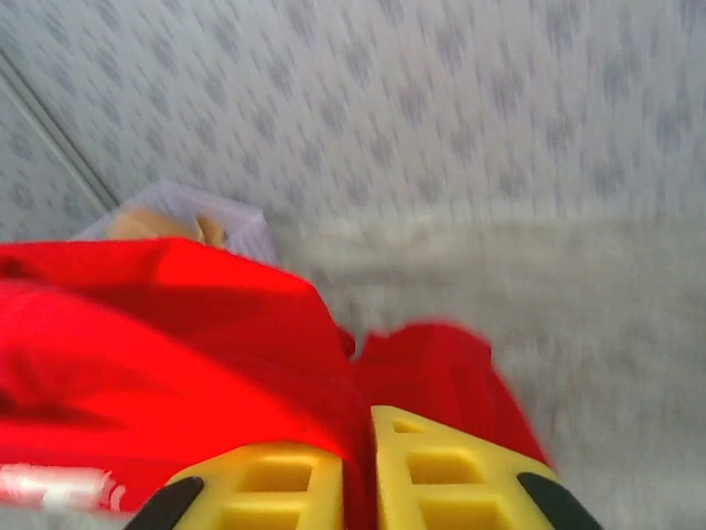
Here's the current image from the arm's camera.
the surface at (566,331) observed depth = 433 mm
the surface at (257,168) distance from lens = 711 mm
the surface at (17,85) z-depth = 721 mm
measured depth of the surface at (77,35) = 642 mm
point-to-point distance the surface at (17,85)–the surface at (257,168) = 434 mm
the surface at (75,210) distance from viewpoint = 831 mm
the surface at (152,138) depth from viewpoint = 741 mm
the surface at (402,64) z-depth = 523 mm
